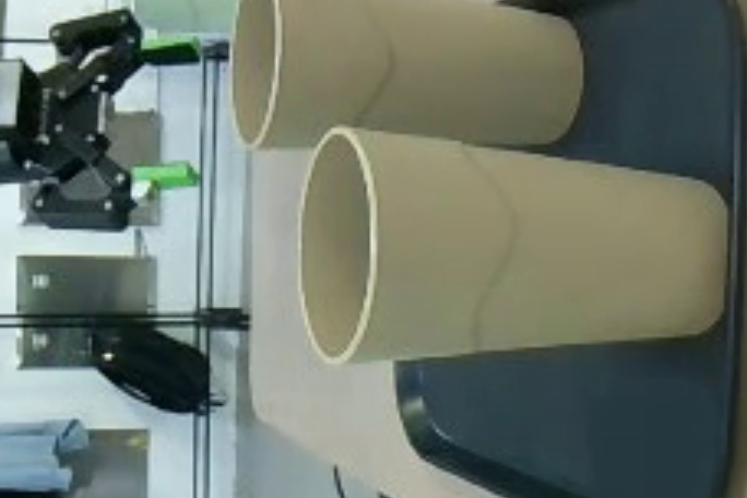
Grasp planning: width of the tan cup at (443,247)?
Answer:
roughly 2.8 inches
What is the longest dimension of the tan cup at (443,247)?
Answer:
roughly 6.6 inches
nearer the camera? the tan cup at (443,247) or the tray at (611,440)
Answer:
the tan cup
